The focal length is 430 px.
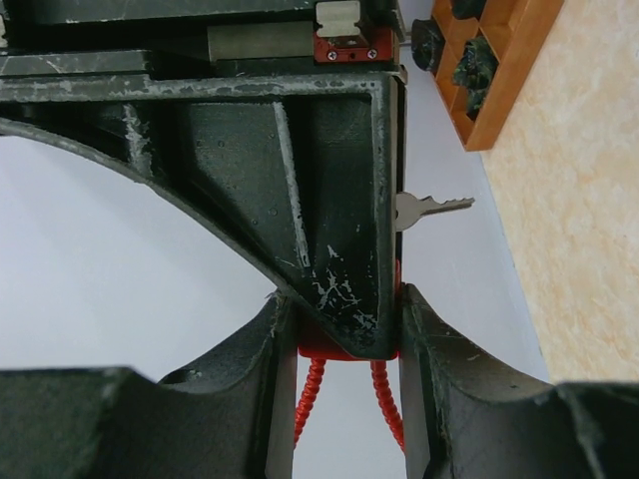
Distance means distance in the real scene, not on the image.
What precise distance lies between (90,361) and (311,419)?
34.3 centimetres

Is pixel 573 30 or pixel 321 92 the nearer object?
pixel 321 92

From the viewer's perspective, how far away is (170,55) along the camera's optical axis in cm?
10.0

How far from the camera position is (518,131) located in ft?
2.04

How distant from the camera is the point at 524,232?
2.124 feet

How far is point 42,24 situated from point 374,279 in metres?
0.10

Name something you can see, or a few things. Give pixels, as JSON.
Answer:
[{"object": "spare key", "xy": [431, 208]}]

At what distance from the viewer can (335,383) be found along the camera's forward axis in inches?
25.88

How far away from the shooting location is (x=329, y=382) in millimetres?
658

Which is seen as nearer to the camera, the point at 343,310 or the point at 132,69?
the point at 132,69

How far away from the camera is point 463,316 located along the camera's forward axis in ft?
2.27

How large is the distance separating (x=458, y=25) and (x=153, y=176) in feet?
2.29

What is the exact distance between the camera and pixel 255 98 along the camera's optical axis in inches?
3.77

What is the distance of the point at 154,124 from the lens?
10.6 cm

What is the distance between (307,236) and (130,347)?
65.4 cm

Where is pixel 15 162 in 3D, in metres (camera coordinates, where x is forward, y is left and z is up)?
(0.767, 0.515, 0.132)

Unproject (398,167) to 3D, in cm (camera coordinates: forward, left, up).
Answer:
(12.6, -2.4, 2.1)

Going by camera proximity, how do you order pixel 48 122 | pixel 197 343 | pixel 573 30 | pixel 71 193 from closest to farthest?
pixel 48 122, pixel 573 30, pixel 197 343, pixel 71 193
